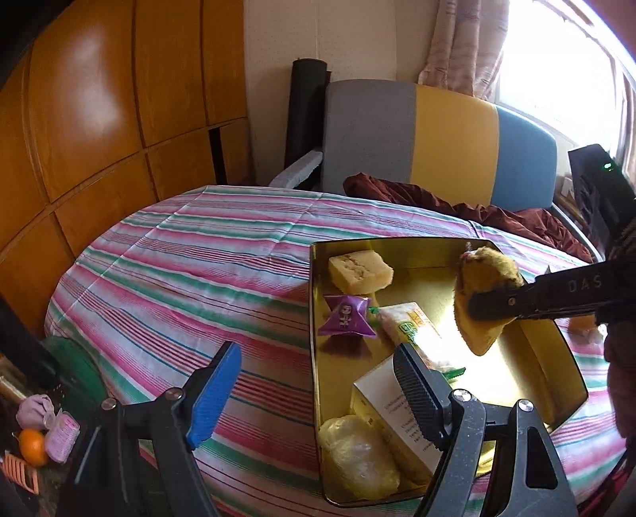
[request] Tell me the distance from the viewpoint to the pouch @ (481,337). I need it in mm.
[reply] 154
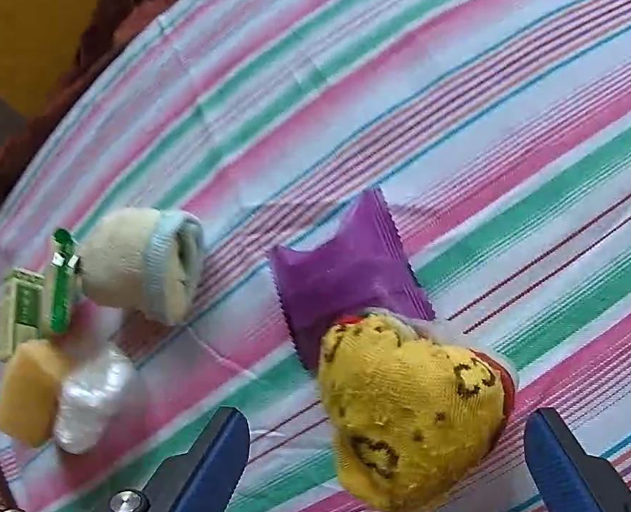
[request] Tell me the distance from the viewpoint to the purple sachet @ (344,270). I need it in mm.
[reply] 162
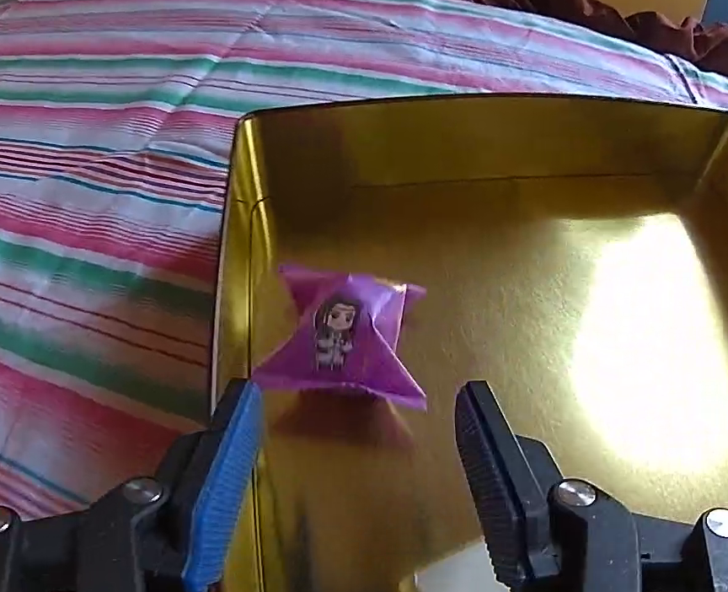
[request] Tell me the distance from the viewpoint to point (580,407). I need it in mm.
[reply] 189
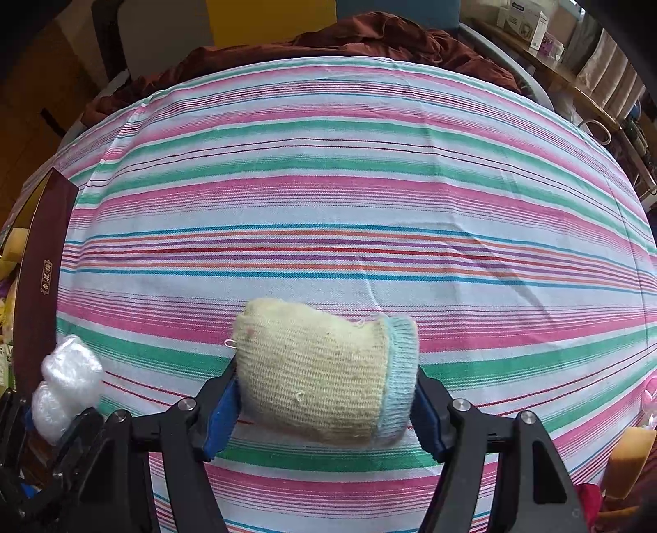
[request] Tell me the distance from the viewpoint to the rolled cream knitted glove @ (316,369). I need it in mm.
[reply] 84
